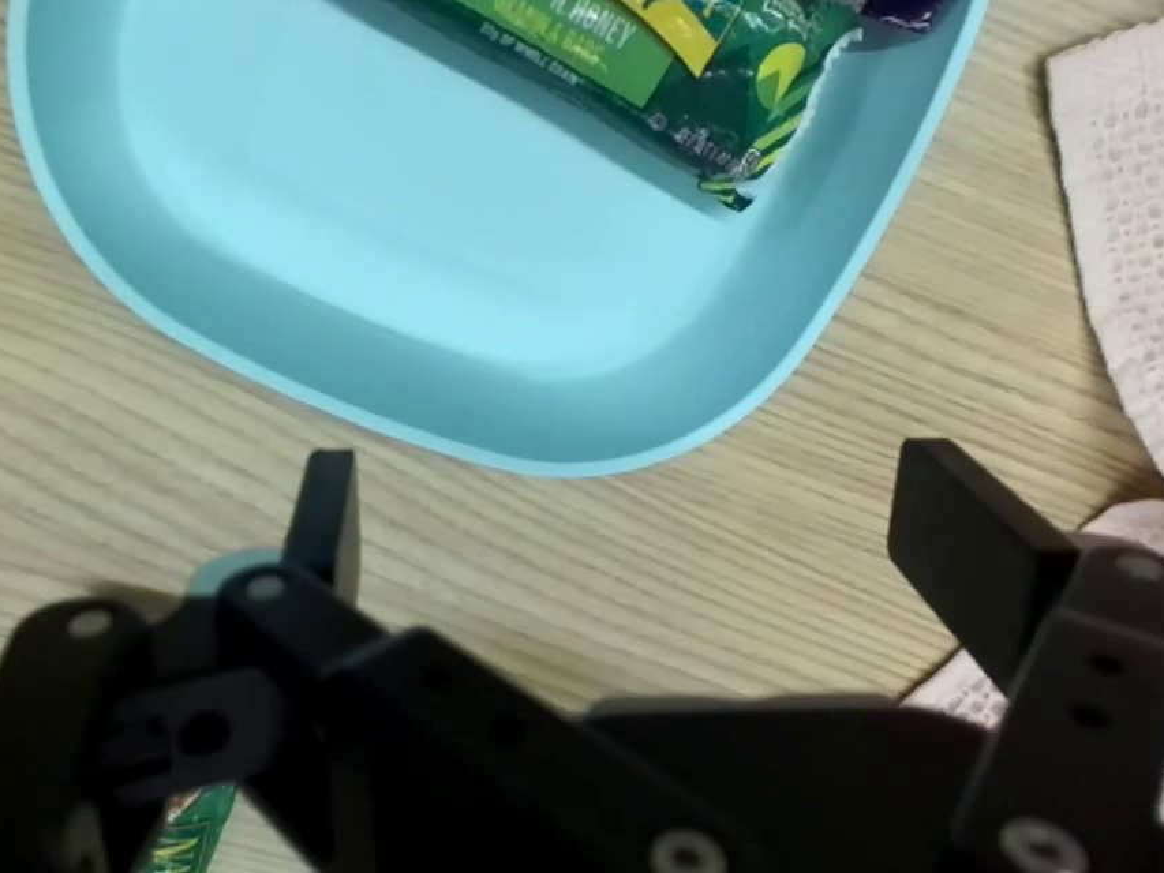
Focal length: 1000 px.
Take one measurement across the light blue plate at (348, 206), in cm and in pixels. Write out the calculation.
Actual span ≈ 18.2 cm
Edge pixels: (32, 166), (895, 205)
Span in the image = √((895 - 32)² + (205 - 166)²) = 864 px
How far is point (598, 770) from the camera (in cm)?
7.7
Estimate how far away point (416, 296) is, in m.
0.243
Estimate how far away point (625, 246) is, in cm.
24.6
